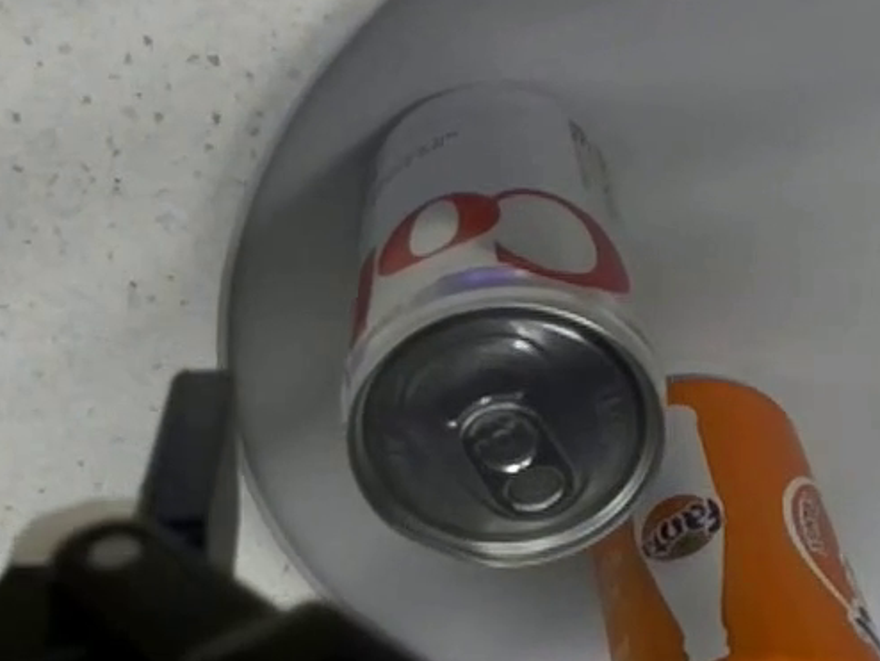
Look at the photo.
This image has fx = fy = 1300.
Look at the orange can at [729, 592]: is the Coke can at [499, 360] to its left or its right in the photo? Left
Does the Coke can at [499, 360] have a width below 4 inches? Yep
To bring the Coke can at [499, 360] over to the orange can at [729, 592], does the robot need to move it down or up in the image? Down
